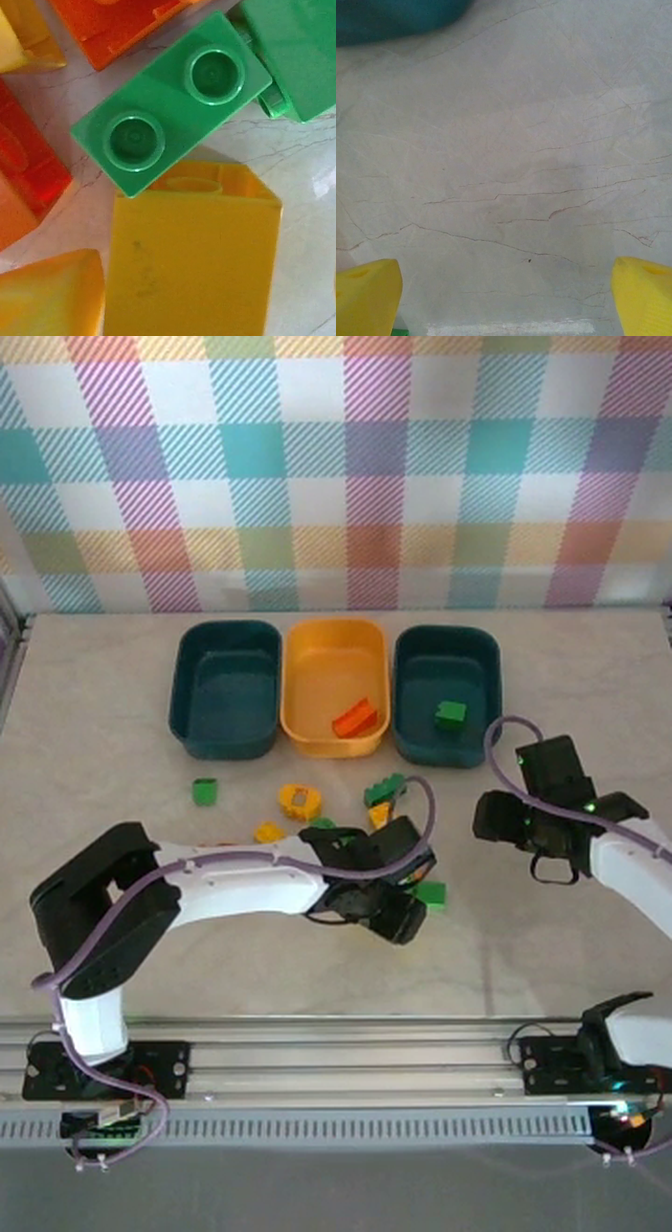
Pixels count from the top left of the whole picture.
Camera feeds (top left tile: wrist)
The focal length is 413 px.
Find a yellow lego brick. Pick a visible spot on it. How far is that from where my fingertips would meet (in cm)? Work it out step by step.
Where the fingertips would meet: pixel (219, 270), depth ~ 9.3 cm
Yellow lego brick: pixel (186, 302), depth ~ 7.9 cm
Ahead = object depth - fingertip depth = 7.9 - 9.3 = -1.4 cm
Right of the fingertips ~ -0.6 cm
Down from the fingertips ~ 0.1 cm
Straight-line distance = sqrt(ahead**2 + right**2 + down**2) = sqrt((-1.4)**2 + (-0.6)**2 + 0.1**2) = 1.5 cm
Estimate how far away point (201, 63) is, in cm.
6.5
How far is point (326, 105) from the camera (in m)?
0.094
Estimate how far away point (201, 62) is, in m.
0.065
